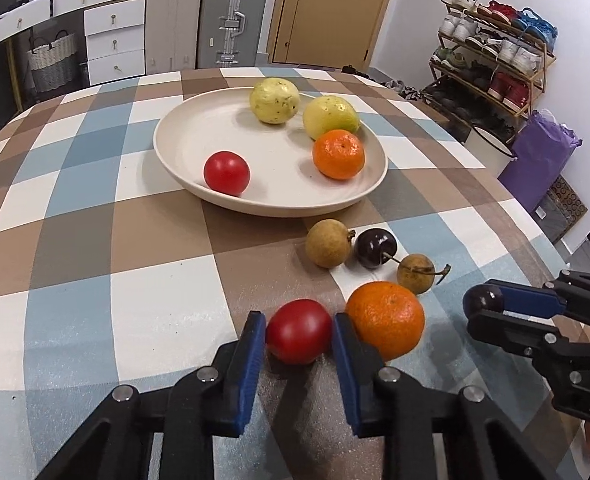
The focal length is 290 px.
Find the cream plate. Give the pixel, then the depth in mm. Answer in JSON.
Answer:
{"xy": [177, 151], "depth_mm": 265}

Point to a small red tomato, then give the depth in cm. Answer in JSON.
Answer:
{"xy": [298, 331], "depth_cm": 13.8}

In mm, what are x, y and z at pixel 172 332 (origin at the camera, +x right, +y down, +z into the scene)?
(-75, 56, 156)

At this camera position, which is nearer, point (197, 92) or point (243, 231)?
point (243, 231)

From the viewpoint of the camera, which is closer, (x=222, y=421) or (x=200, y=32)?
(x=222, y=421)

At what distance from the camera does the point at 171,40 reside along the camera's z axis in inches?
49.10

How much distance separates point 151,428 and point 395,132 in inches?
17.92

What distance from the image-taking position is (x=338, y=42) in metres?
2.22

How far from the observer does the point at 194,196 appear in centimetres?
23.4

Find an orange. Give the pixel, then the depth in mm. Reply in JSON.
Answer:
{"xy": [385, 320], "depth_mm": 139}

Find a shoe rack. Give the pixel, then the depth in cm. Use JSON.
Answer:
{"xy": [491, 58], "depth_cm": 113.7}

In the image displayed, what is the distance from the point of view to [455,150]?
42.4 cm

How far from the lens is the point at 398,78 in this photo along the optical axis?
2.31 m

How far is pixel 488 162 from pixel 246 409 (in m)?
1.60

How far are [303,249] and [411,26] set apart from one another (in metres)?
2.85

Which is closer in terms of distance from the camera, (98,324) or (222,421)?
(222,421)

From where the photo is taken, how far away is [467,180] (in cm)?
36.0

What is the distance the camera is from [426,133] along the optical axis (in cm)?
43.9

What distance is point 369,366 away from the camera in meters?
0.08

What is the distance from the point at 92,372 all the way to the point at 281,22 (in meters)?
2.59

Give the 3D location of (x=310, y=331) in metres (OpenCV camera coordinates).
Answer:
(0.008, 0.046, 0.139)
